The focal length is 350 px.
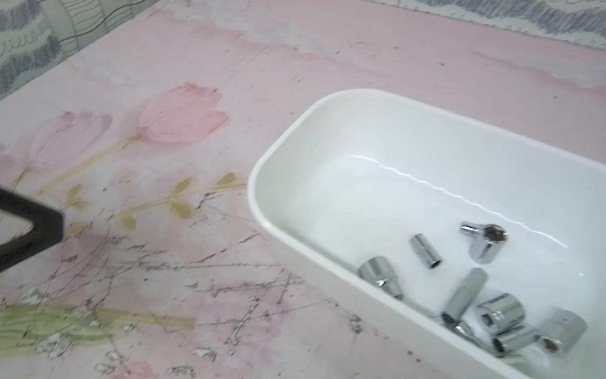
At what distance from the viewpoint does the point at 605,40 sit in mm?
499

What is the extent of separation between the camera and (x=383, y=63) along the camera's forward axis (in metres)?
0.48

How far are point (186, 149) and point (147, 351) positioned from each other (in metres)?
0.21

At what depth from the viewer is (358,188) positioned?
34.3 centimetres

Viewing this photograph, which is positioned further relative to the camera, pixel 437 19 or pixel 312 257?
pixel 437 19

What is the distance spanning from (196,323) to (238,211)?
10.6cm

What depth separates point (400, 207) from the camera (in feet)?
1.07

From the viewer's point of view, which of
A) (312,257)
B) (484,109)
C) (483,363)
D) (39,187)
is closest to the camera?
(483,363)

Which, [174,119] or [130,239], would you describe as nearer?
[130,239]

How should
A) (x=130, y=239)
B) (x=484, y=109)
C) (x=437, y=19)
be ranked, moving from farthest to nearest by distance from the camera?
1. (x=437, y=19)
2. (x=484, y=109)
3. (x=130, y=239)

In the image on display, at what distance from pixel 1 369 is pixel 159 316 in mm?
120

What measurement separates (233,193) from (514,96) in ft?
1.06

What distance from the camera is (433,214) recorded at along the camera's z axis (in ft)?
1.05

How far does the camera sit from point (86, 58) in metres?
0.53

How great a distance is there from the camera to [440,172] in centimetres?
32.6

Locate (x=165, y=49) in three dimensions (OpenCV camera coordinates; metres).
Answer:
(-0.210, -0.194, 0.536)

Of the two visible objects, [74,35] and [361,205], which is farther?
[74,35]

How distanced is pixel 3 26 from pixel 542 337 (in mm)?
685

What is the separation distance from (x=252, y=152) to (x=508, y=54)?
1.091ft

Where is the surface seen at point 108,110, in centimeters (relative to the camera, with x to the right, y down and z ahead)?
(-24.9, -9.2, 43.8)

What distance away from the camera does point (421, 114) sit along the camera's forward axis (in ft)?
1.01

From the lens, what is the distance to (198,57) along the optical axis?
516 millimetres

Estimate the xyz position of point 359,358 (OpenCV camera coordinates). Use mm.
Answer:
(38, 110, 242)
